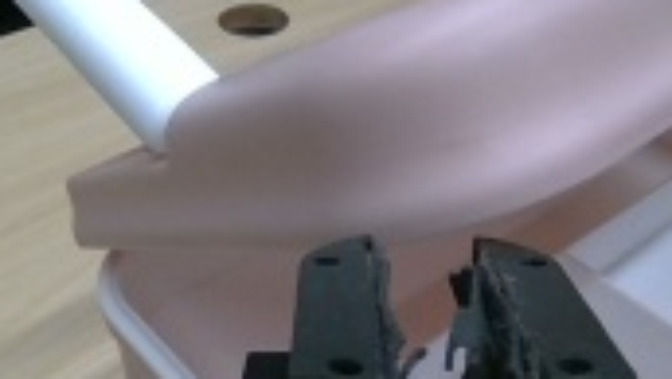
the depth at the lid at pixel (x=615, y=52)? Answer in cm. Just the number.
13.7

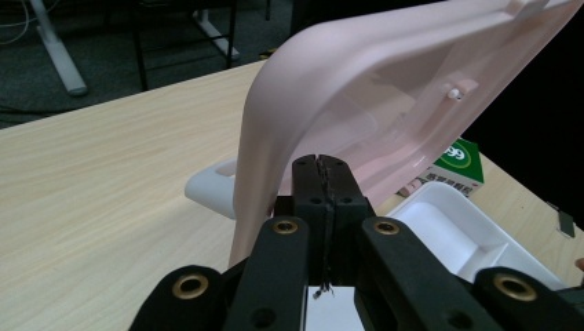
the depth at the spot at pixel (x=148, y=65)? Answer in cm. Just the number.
141.3

